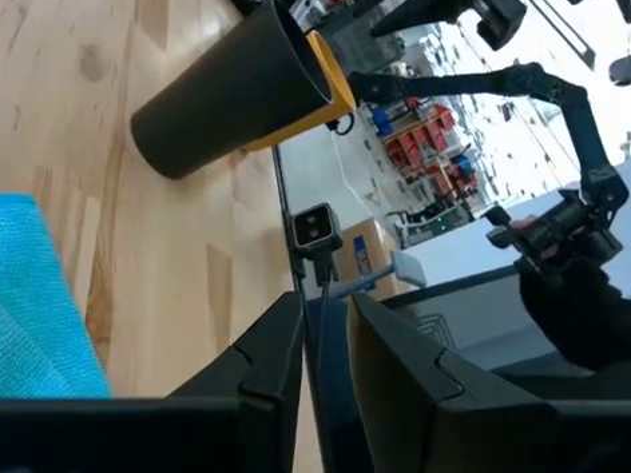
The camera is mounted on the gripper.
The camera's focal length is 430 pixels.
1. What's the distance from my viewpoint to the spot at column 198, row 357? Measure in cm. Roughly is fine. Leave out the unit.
27
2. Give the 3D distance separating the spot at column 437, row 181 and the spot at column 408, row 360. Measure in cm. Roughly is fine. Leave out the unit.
469
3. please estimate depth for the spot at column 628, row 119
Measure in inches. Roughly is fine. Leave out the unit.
135
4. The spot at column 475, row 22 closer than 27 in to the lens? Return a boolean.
True
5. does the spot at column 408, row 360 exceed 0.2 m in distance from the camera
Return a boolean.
False
